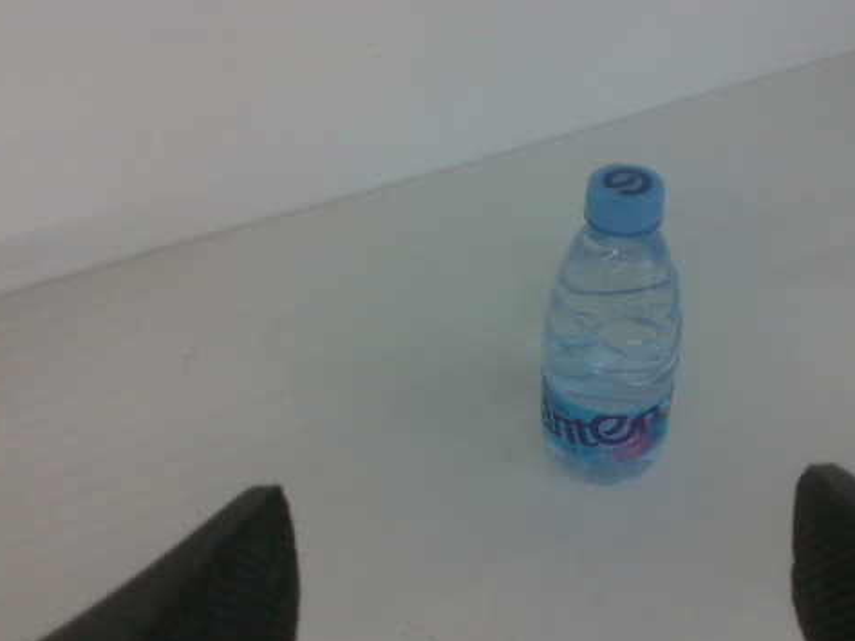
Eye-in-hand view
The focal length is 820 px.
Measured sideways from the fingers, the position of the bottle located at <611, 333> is 3.3 centimetres right.
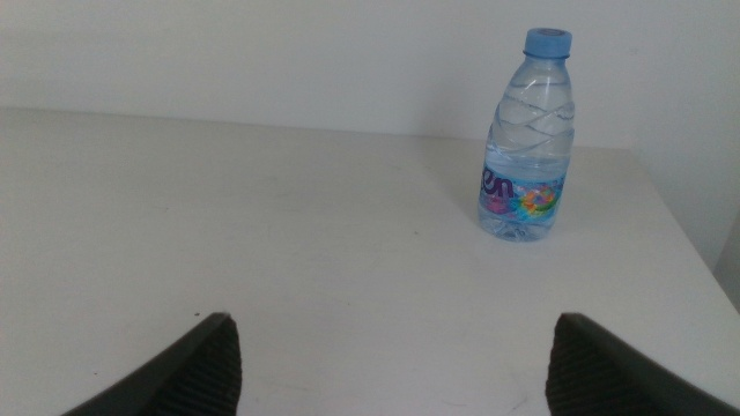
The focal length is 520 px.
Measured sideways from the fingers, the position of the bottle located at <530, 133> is 11.0 centimetres right.
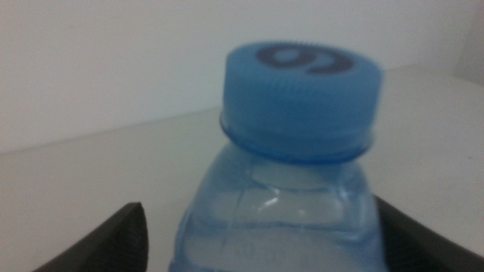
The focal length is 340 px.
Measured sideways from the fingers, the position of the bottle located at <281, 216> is 2.8 centimetres right.
